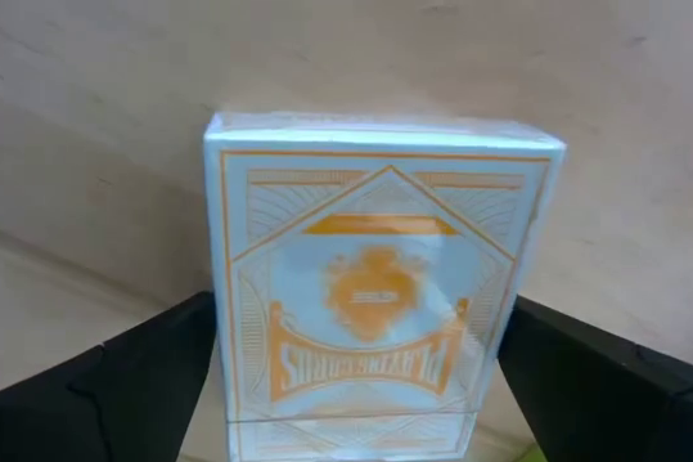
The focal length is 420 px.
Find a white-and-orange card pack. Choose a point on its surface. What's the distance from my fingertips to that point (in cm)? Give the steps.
Where the fingertips would meet: at (354, 308), depth ≈ 11.0 cm
White-and-orange card pack: at (377, 211), depth ≈ 7.8 cm
Forward = object depth - fingertip depth = 7.8 - 11.0 = -3.2 cm
Right of the fingertips ≈ 0.1 cm
Down from the fingertips ≈ -2.4 cm
Distance = sqrt(forward^2 + right^2 + down^2) = sqrt((-3.2)^2 + 0.1^2 + (-2.4)^2) = 4.0 cm
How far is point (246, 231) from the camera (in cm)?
7.8
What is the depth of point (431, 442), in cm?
10.9
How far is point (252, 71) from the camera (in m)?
0.081
